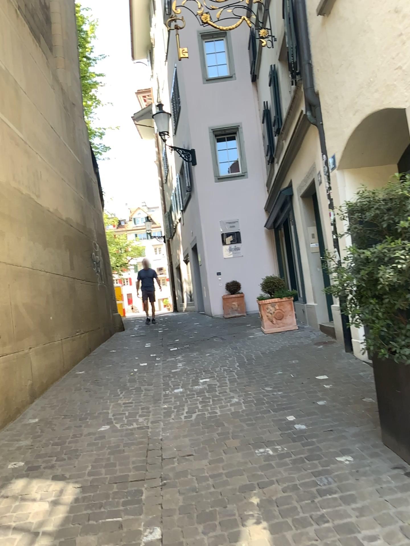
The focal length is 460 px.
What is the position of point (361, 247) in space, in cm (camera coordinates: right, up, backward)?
(93, 14, -275)

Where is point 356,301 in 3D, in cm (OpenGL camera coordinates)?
(90, -17, -272)

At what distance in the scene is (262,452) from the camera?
3.02 meters

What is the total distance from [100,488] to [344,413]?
1.86 metres

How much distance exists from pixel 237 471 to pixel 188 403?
1.55 meters

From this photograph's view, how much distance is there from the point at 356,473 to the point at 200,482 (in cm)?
90

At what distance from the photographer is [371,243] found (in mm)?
2652

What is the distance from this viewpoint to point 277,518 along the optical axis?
2.25 metres

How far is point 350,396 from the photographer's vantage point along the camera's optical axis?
12.8 ft

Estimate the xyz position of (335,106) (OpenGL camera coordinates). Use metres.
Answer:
(1.32, 1.68, -4.66)

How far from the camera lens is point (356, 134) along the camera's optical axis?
4.41 metres

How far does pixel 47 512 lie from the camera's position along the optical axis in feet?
8.40

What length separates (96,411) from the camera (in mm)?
4277

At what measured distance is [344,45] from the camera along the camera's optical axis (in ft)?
14.4

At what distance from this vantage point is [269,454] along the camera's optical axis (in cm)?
297

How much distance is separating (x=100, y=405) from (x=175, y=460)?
1629mm
